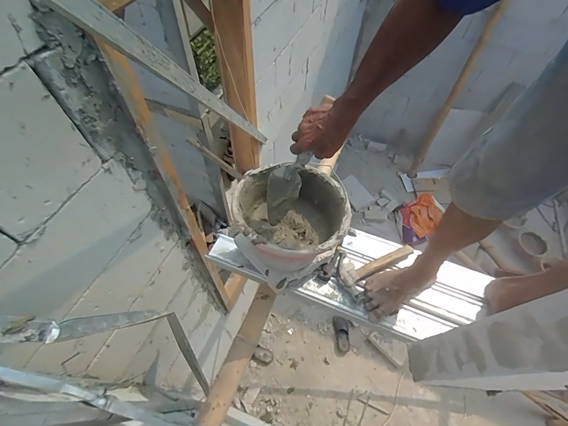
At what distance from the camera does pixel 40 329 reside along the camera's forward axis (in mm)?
425

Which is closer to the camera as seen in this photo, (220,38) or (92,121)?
(92,121)

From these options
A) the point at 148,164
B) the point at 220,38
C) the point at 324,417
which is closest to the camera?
the point at 148,164

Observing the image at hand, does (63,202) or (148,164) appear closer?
(63,202)

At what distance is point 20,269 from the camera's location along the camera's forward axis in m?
0.478

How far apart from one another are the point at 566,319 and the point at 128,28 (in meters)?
0.592

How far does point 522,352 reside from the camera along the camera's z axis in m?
0.360

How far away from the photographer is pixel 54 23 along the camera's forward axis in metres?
0.391

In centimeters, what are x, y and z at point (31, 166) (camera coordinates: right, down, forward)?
(-36.9, -6.8, 43.6)

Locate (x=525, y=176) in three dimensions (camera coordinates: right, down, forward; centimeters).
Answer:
(34.6, -5.3, 42.7)

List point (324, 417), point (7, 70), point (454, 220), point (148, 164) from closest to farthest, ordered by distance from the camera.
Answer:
point (7, 70)
point (454, 220)
point (148, 164)
point (324, 417)

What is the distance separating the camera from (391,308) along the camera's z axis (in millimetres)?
743

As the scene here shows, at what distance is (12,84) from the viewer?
0.376 meters

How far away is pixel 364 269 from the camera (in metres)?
0.798

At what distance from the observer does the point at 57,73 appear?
420 mm

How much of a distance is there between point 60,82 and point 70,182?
162 millimetres

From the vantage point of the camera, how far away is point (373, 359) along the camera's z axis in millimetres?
2308

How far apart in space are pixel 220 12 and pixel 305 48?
0.792 meters

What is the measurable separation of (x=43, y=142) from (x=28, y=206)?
10.0 centimetres

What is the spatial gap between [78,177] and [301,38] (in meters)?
1.172

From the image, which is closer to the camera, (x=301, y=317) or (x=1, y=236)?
(x=1, y=236)

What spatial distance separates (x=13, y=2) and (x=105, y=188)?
310 millimetres

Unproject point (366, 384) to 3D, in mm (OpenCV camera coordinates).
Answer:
(619, 1290, 2241)
